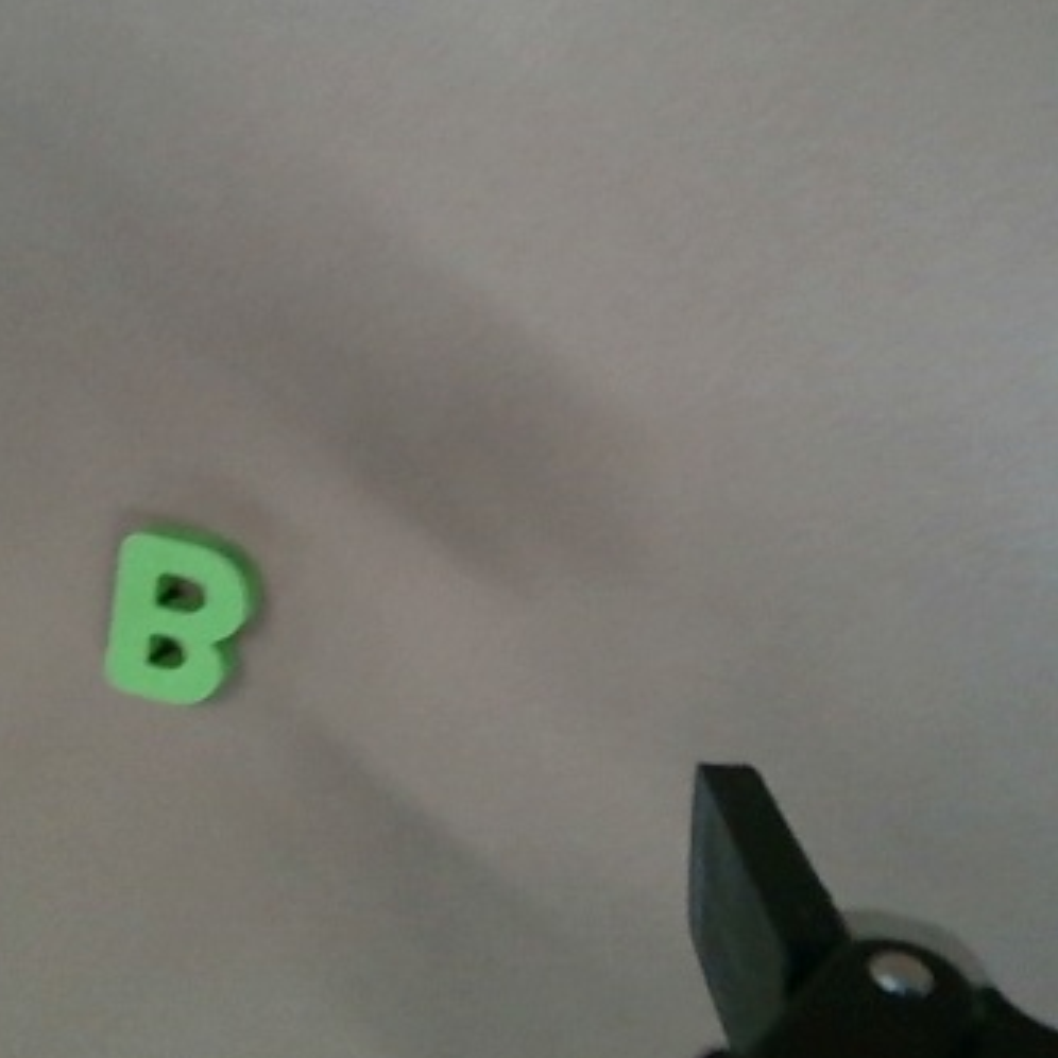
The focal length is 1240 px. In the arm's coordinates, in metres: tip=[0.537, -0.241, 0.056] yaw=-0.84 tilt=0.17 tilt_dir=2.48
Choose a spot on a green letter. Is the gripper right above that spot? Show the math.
Green letter: pixel (183, 581)
Spot straight below the gripper: (409, 653)
Offset right in the image ≈ -0.042 m
Offset up in the image ≈ 0.013 m
Image right, in the arm's axes = (cos(yaw), sin(yaw)) = (cos(-0.84), sin(-0.84)) = (0.667, -0.745)
Image up, in the arm's axes = (-sin(yaw), cos(yaw)) = (0.745, 0.667)
Move = offset right × image right + offset up × image up = -0.042 × (0.667, -0.745) + 0.013 × (0.745, 0.667) = (-0.018, 0.040) m
Goal = tip + move = (0.537, -0.241) + (-0.018, 0.040) = (0.519, -0.201) m
Length of the move = √((-0.018)² + 0.040²) = 0.044 m
Lined up (within 0.02 m)? 0.044 ≥ 0.02, so no
